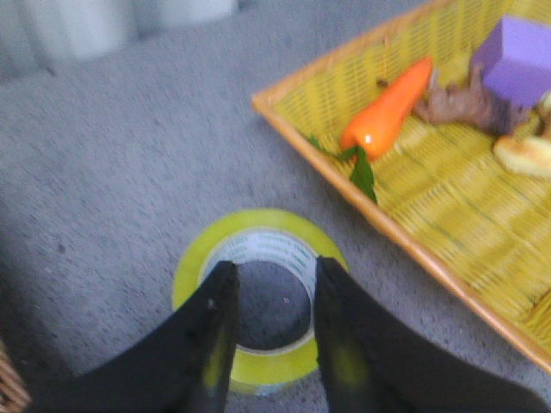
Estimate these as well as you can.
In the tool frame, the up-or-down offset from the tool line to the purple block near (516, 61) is 45 mm up.
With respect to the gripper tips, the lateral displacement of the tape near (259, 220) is 8 mm left.
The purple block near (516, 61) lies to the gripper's right.
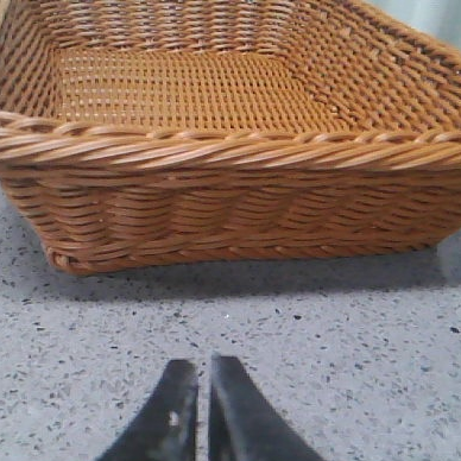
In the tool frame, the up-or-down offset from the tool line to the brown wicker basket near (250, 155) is 39 mm up.
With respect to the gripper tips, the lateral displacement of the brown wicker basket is 16 mm right.
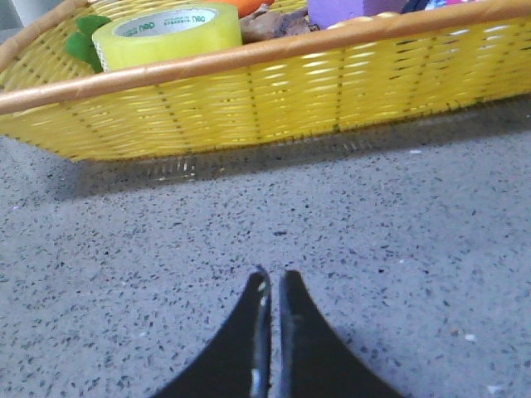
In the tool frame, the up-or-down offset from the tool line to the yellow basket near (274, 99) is 40 mm up.
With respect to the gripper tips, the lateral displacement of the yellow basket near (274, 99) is 4 mm right.
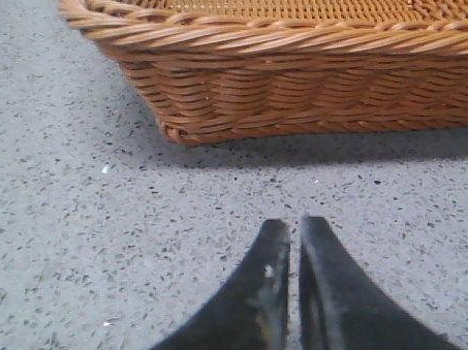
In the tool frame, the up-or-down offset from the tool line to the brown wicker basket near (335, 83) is 19 mm up.
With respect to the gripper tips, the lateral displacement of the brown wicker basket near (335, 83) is 19 mm right.
